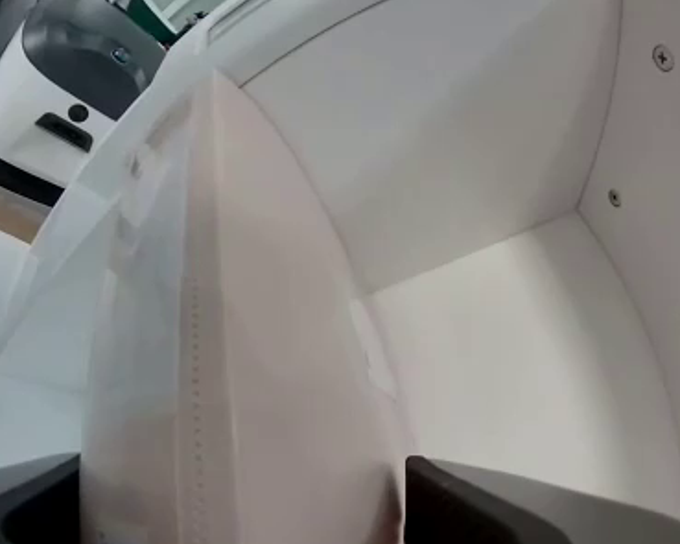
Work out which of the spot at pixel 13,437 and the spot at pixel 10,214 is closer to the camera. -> The spot at pixel 13,437.
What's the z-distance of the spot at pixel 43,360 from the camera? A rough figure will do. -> About 24cm.
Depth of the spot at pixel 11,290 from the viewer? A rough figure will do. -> About 30cm.
